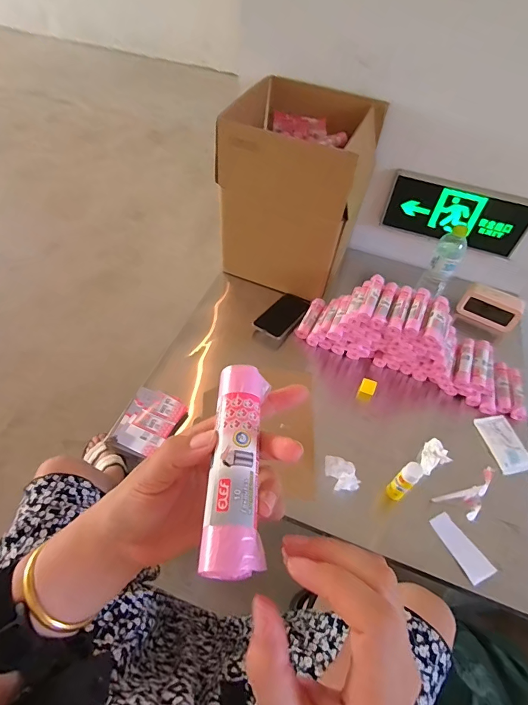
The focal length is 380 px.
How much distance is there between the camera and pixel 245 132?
746 millimetres

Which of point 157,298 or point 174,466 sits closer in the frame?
point 174,466

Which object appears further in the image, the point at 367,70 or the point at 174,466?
the point at 367,70

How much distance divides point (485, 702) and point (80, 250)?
2.428 m

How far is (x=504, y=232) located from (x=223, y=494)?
3.537ft

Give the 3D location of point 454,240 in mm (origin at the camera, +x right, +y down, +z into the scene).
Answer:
(449, -265, 907)

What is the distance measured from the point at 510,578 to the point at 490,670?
0.298 m

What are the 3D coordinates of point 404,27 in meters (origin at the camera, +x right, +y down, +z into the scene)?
(0.289, -0.668, 0.791)

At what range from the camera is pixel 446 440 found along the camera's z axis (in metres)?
0.918

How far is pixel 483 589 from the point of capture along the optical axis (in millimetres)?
648

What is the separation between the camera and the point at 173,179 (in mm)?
2403

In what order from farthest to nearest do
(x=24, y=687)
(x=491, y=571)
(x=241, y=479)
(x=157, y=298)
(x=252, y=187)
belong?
(x=157, y=298) → (x=252, y=187) → (x=491, y=571) → (x=24, y=687) → (x=241, y=479)

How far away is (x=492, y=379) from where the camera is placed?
2.833 ft

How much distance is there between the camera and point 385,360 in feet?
2.933

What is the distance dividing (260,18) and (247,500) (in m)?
1.073

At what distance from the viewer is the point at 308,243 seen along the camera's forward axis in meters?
0.879

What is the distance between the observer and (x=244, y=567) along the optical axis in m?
0.188

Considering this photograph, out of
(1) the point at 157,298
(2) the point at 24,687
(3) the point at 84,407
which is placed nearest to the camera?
(2) the point at 24,687

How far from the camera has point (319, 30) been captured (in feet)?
2.825

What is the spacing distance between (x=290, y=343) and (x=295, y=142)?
0.440 metres

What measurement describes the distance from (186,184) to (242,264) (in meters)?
1.617

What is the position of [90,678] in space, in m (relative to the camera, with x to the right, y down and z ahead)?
(-0.118, 0.221, 0.261)

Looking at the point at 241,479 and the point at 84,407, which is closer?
the point at 241,479
